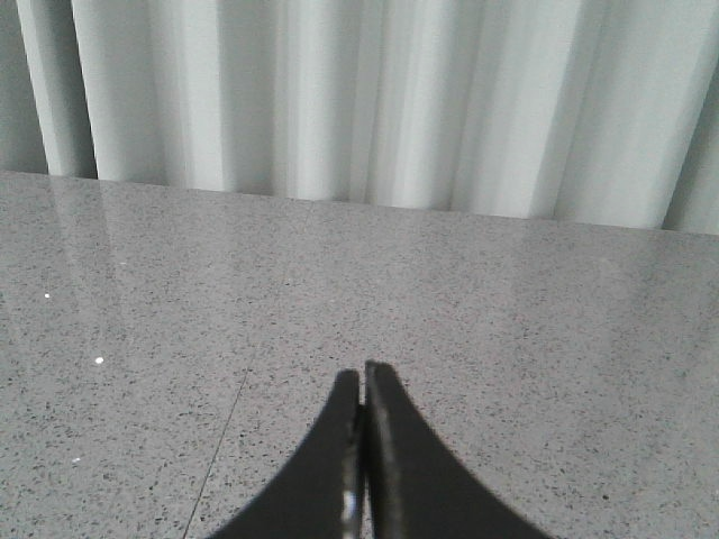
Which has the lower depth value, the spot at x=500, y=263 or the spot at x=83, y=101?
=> spot at x=500, y=263
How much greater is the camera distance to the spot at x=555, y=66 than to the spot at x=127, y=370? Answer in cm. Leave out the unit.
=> 21.5
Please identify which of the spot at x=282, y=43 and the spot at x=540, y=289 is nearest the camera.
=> spot at x=540, y=289
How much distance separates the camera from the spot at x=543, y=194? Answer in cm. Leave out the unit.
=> 70.4
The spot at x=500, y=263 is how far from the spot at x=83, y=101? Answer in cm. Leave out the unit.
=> 54.7
